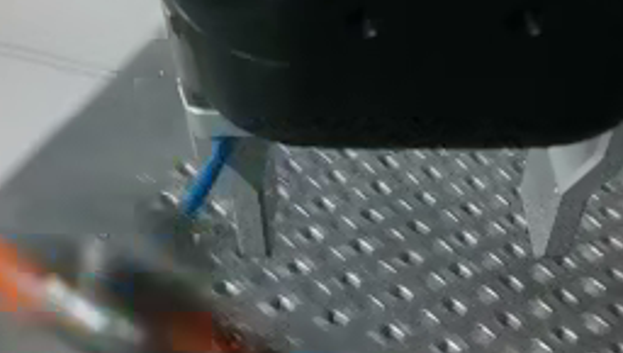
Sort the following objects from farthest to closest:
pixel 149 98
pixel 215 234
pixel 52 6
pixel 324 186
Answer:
1. pixel 52 6
2. pixel 149 98
3. pixel 324 186
4. pixel 215 234

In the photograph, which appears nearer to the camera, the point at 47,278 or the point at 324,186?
the point at 47,278

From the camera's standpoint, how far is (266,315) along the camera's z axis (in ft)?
0.830

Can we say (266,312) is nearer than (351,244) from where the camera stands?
Yes

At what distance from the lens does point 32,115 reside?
1.487m

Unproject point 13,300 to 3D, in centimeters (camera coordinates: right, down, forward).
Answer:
(-9.7, 4.1, 24.6)

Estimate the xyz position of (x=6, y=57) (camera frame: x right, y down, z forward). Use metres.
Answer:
(-0.653, -0.255, 1.633)

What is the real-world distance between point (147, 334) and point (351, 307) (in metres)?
0.070

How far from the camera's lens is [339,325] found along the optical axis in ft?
0.829

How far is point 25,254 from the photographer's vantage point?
0.264m

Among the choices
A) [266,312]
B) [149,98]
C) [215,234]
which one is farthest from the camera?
[149,98]

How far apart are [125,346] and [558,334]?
149 mm

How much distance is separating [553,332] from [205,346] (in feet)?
0.404

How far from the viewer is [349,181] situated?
1.046ft

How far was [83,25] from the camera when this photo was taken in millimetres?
1570

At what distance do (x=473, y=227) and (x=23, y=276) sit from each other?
0.171 meters

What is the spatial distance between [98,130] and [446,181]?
0.506 ft

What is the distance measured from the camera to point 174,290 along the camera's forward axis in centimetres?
25.7

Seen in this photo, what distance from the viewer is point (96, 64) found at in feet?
5.327

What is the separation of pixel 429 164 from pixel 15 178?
174 millimetres

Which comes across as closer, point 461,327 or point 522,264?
point 461,327

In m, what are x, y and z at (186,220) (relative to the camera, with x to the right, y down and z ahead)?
(-0.048, 0.017, 0.287)

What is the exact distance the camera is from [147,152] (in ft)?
1.047
